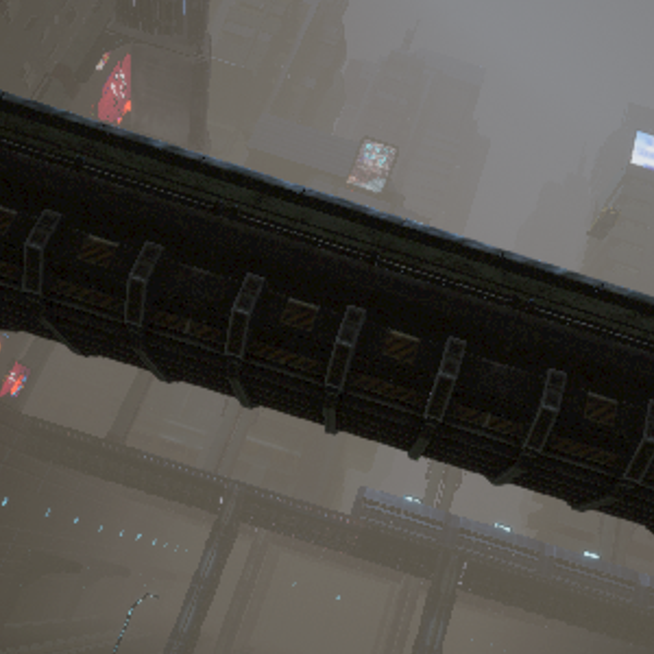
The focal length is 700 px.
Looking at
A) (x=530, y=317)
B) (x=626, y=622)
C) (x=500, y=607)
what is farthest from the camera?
(x=500, y=607)

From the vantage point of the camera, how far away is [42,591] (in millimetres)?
54495

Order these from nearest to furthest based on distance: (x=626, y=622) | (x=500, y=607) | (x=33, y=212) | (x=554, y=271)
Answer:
(x=554, y=271), (x=33, y=212), (x=626, y=622), (x=500, y=607)

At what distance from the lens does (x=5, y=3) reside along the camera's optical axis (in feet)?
158

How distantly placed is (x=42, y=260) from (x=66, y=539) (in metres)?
51.1

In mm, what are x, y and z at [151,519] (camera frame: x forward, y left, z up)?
(74892, 17342, -19759)

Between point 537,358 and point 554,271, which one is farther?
point 537,358

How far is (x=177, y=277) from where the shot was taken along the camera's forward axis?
9164 millimetres

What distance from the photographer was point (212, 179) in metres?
9.06

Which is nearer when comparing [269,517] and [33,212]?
[33,212]

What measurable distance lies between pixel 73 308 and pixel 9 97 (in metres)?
2.66

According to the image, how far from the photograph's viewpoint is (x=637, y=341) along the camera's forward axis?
8.56 metres

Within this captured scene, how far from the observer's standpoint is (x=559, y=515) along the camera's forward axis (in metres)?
64.5

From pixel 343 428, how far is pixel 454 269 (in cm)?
325

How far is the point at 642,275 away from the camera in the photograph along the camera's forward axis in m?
74.8

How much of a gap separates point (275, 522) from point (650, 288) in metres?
53.2

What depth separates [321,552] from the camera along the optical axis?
60427mm

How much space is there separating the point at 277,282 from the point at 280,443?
194 ft

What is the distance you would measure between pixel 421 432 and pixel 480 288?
2.09 metres

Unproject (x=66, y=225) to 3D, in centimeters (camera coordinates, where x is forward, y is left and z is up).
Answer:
(952, 325, 130)

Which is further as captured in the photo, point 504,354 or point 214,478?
point 214,478

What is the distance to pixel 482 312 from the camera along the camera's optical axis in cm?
867

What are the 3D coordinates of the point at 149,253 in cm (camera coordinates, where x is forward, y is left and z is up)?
(915, 215, 91)
